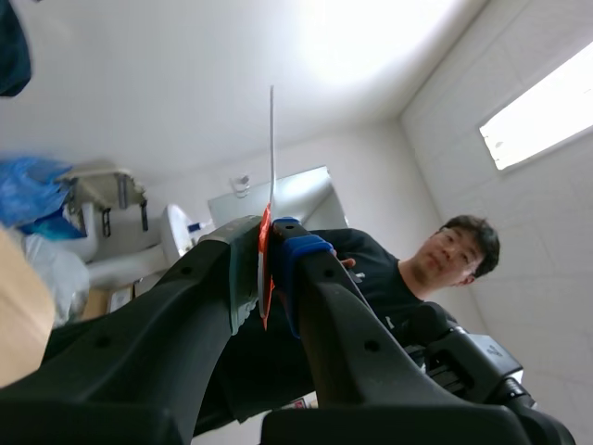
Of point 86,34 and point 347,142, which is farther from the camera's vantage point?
point 347,142

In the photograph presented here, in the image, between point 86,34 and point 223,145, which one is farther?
point 223,145

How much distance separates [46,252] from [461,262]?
1902 mm

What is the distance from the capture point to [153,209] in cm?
242.6

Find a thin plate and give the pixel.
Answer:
(271, 139)

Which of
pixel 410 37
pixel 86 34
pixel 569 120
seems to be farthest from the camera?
pixel 410 37

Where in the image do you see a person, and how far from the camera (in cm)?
(380, 279), 104.3 cm

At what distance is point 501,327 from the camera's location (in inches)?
91.94

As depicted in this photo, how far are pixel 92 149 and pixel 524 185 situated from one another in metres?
2.133

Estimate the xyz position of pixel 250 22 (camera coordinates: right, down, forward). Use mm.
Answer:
(-188, -723, 1312)

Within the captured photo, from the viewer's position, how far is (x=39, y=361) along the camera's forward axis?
1.537ft

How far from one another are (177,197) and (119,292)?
71.7 cm

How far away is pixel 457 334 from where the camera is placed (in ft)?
2.583

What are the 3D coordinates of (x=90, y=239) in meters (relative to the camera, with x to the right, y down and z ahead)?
(-1.236, 0.112, 2.095)

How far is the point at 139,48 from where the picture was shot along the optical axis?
1268 millimetres

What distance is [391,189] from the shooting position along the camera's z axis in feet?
8.438

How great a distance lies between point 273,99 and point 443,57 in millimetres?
950

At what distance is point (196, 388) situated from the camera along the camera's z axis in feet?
0.271

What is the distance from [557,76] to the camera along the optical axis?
54.54 inches
